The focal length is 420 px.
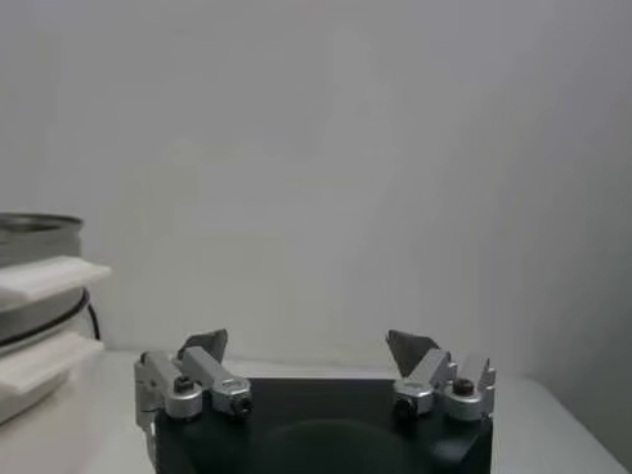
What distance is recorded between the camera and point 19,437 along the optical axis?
11.30 inches

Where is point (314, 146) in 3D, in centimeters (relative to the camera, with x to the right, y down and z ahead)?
(-0.3, -11.8, 55.1)

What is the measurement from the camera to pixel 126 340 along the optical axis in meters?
0.622

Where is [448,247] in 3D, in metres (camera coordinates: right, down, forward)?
(0.167, 0.014, 0.545)

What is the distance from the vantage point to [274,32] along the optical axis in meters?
0.549

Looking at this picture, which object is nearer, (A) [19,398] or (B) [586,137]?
(A) [19,398]

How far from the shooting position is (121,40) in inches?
22.57

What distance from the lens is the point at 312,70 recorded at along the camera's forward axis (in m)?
0.541

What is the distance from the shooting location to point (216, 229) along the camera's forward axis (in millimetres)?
588

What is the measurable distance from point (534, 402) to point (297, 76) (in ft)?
1.633

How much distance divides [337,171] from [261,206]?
0.114 meters

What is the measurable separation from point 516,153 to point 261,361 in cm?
42.9

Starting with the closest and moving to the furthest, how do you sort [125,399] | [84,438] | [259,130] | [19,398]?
1. [19,398]
2. [84,438]
3. [125,399]
4. [259,130]

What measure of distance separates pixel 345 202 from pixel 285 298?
15.5 cm

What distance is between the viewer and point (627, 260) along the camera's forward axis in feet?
1.707

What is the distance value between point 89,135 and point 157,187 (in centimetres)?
12.9

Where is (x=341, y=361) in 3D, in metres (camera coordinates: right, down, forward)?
(0.034, 0.171, 0.584)

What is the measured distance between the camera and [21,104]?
1.966 ft

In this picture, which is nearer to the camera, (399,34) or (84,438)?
(84,438)

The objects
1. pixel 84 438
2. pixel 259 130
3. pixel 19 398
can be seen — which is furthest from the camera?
pixel 259 130

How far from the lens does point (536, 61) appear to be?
1.651ft

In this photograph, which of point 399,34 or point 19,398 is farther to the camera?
point 399,34

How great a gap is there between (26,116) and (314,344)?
543 millimetres
